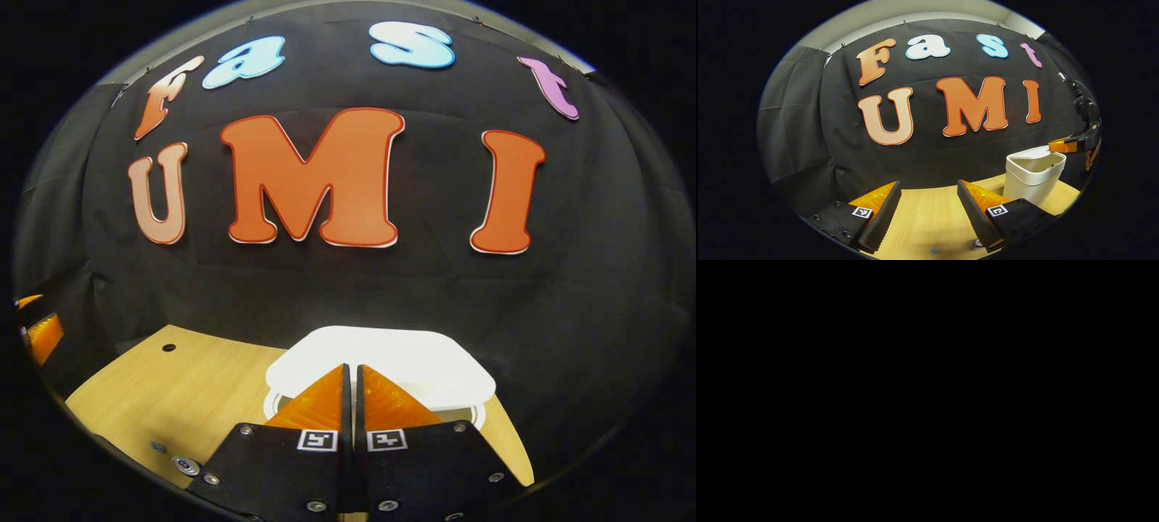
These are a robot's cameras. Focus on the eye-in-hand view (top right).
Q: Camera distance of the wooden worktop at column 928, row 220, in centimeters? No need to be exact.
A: 36 centimeters.
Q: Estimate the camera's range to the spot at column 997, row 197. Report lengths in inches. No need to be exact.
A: 3 inches.
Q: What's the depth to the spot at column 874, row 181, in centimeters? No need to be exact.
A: 61 centimeters.
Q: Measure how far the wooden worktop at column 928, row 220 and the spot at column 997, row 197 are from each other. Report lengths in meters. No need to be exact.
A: 0.46 meters.
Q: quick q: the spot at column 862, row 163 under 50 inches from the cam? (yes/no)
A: Yes.
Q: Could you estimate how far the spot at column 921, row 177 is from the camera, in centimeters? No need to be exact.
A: 59 centimeters.
